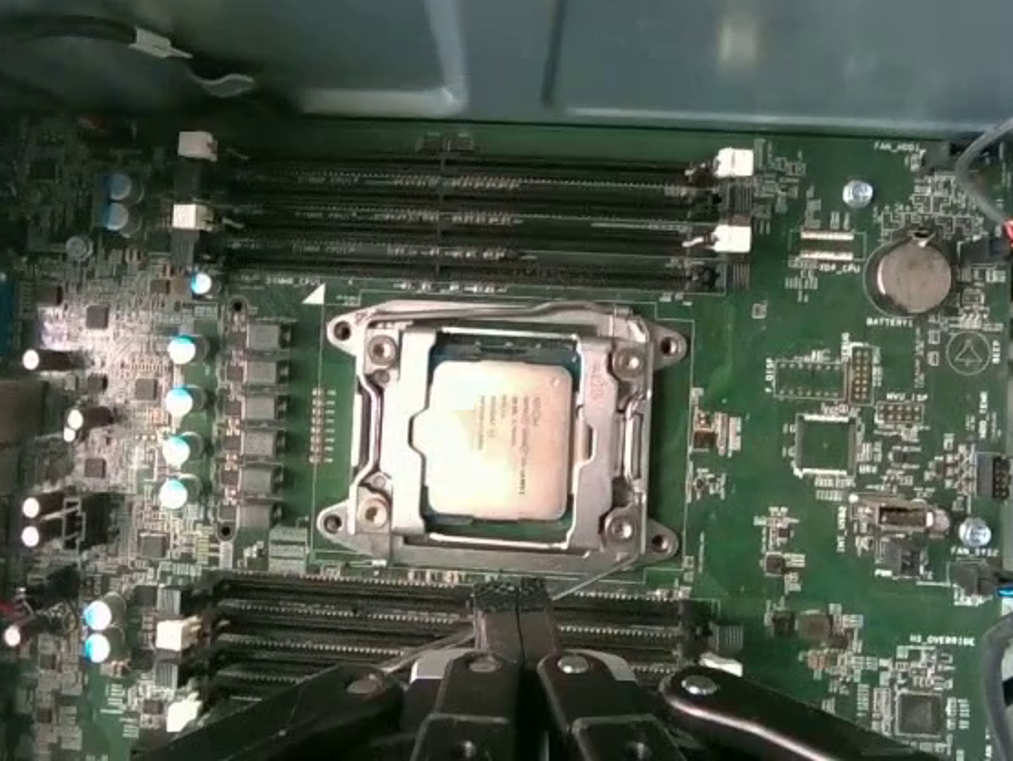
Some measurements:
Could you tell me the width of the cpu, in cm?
4.5
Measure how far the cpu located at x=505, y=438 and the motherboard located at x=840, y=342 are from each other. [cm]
9.9
